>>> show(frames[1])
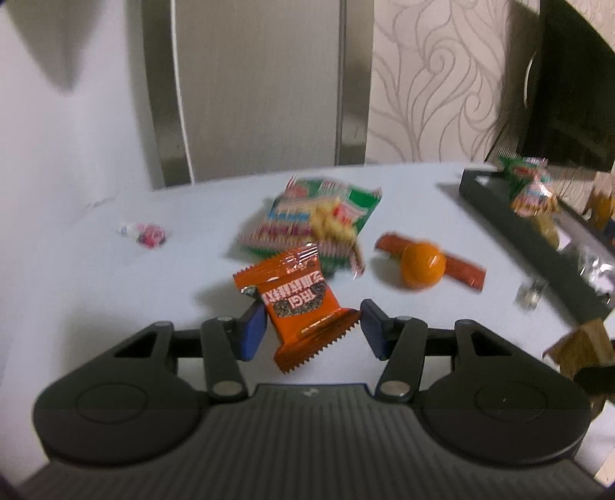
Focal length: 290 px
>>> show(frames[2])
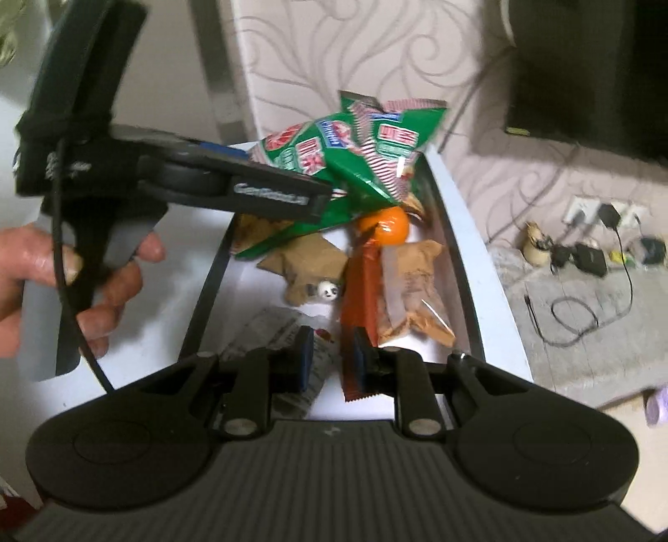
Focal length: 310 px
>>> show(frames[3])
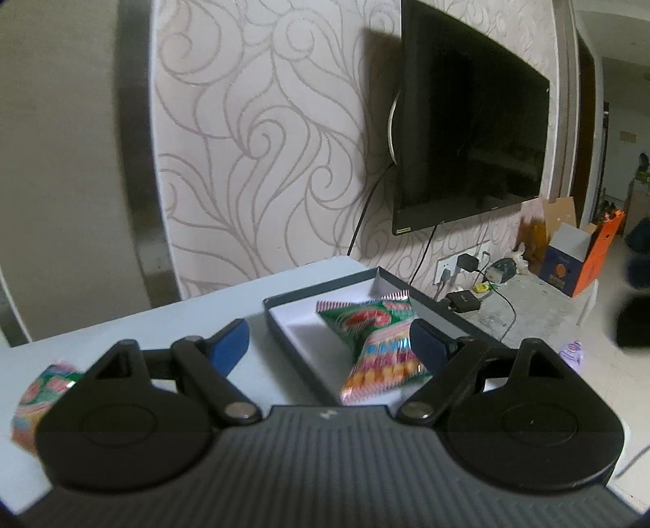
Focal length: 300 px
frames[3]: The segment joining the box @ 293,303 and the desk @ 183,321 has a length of 150 mm.
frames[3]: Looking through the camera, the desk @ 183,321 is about 354 mm away.
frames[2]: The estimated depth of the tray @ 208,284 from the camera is 208 mm.
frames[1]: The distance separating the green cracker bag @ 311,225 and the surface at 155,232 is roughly 198 mm.
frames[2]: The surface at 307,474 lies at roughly 43 mm from the camera.
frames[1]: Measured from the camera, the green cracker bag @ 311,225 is 227 mm away.
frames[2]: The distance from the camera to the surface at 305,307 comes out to 226 mm.
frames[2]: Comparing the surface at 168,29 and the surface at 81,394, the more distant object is the surface at 168,29.
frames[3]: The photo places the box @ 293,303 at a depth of 354 mm.
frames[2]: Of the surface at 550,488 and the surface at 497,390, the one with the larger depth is the surface at 497,390.
